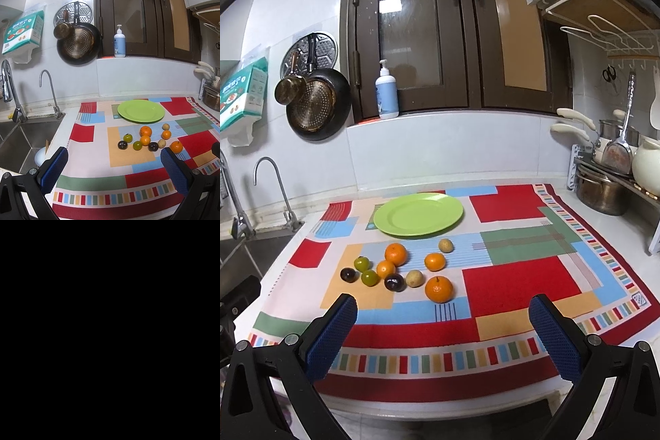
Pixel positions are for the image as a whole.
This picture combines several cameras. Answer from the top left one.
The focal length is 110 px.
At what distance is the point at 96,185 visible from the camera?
0.22m

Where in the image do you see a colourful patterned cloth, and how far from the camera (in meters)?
(86, 182), 0.224 meters

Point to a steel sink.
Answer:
(12, 141)

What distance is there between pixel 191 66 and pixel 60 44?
77.9cm

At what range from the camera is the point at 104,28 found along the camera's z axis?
506mm

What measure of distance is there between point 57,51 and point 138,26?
48.4cm

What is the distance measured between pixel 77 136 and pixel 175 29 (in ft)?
2.78

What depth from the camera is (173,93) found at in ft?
2.05

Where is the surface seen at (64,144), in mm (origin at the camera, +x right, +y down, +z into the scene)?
(-154, 114, 343)

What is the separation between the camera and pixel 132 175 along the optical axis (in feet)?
0.78

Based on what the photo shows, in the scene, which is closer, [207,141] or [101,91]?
[207,141]

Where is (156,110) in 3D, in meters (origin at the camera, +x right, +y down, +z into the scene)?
(0.223, 0.001, 0.502)

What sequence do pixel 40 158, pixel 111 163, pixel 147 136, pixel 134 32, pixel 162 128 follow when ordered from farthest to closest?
pixel 134 32, pixel 40 158, pixel 162 128, pixel 147 136, pixel 111 163

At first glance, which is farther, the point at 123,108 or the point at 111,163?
the point at 123,108

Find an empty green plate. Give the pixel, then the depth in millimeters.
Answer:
(141, 111), 517 millimeters

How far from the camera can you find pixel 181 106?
1.778 ft

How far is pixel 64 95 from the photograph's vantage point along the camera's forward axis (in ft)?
1.98

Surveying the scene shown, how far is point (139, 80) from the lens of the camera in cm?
59.5

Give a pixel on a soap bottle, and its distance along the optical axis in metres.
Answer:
[119,42], 0.498 metres

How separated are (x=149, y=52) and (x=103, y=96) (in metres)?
0.39

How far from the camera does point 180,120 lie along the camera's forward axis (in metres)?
0.43
